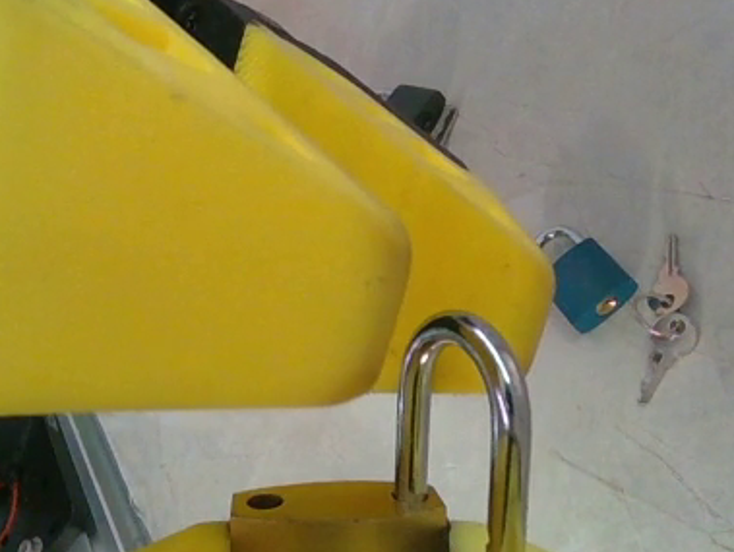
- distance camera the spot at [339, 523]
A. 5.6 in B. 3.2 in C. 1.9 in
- B
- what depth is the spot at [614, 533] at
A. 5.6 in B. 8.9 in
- B
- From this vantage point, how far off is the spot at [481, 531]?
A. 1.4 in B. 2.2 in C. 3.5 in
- C
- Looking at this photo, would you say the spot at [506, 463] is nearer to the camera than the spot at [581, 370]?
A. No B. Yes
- B
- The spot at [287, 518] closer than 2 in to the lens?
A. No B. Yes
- A
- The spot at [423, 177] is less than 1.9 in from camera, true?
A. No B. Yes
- A
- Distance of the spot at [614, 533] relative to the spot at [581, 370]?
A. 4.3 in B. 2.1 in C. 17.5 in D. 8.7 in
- B
